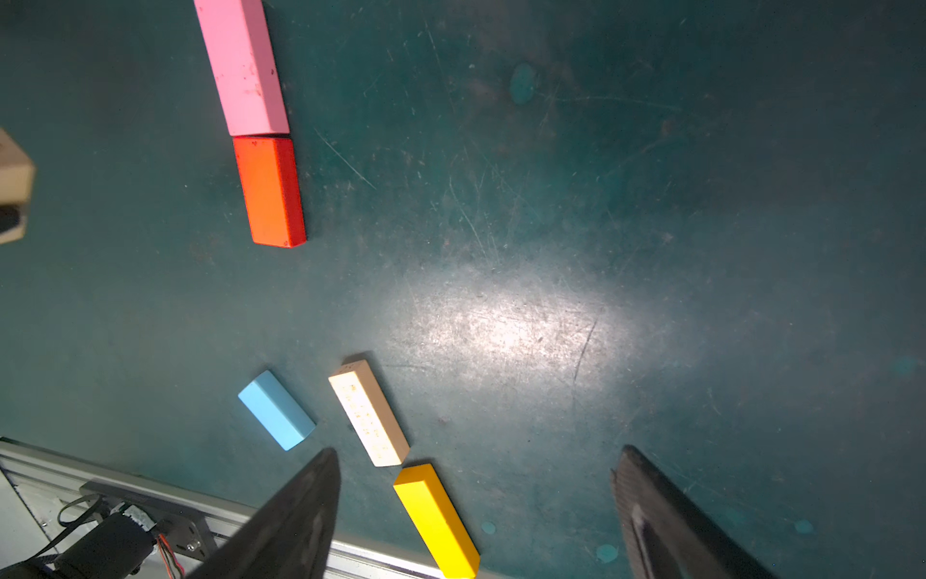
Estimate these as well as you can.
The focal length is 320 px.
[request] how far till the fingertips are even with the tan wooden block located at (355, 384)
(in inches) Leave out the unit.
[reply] 4.3
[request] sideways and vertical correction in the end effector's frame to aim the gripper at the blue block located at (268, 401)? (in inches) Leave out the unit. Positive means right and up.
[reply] [-6.2, -4.0]
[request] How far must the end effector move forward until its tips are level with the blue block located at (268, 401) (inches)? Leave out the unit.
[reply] 5.0
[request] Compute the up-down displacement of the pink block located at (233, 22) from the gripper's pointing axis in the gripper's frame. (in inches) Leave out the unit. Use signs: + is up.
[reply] +4.9
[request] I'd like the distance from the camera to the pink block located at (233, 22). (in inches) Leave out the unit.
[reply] 6.4
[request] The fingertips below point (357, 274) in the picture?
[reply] yes
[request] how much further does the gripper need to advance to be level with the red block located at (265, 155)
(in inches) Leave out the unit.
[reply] 5.2
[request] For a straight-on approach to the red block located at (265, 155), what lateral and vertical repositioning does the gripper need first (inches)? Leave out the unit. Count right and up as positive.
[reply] [-4.6, +2.6]
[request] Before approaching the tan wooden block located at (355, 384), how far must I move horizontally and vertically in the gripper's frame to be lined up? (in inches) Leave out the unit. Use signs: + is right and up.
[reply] [-3.1, -2.7]
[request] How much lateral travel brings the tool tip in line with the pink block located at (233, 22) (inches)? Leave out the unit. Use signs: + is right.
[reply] -4.7
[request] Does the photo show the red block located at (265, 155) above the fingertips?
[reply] yes
